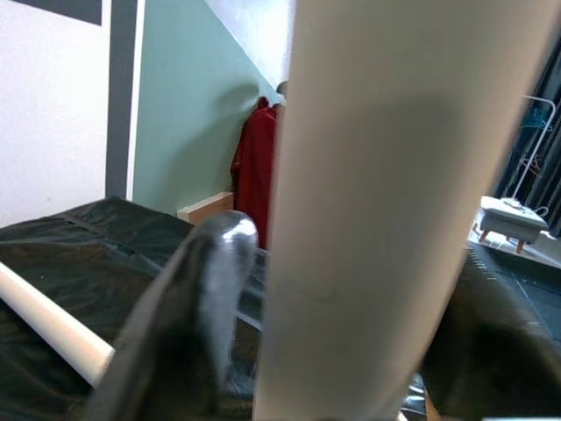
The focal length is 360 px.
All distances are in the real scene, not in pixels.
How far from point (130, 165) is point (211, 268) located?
1.015 m

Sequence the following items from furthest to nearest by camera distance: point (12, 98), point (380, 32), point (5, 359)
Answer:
point (12, 98)
point (5, 359)
point (380, 32)

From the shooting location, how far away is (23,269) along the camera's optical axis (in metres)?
0.543

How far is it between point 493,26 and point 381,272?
38 mm

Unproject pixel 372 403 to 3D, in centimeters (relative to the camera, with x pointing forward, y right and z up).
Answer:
(6.6, 1.7, -3.6)

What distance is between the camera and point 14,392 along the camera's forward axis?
0.353 metres

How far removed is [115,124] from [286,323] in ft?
3.201

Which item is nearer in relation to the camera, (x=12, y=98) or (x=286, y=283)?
(x=286, y=283)

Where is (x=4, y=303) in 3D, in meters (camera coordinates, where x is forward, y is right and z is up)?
(0.465, -0.366, -0.123)

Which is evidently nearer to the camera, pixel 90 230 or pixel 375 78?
pixel 375 78

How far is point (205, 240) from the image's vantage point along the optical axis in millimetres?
76

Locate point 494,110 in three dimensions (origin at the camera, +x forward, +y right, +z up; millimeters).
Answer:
(53, 32, 15)

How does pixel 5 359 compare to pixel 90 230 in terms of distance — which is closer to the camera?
pixel 5 359

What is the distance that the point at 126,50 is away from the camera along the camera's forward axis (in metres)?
0.862

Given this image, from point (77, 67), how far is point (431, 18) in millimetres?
886

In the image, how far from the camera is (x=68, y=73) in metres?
0.737

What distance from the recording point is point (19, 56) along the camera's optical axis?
63.7 centimetres

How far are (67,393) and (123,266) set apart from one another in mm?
262

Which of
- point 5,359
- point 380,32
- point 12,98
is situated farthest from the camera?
point 12,98

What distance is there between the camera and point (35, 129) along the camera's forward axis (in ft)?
2.323

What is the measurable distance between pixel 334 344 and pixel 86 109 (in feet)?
2.996

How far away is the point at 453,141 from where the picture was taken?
5.3 centimetres

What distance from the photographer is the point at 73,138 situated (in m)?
0.801
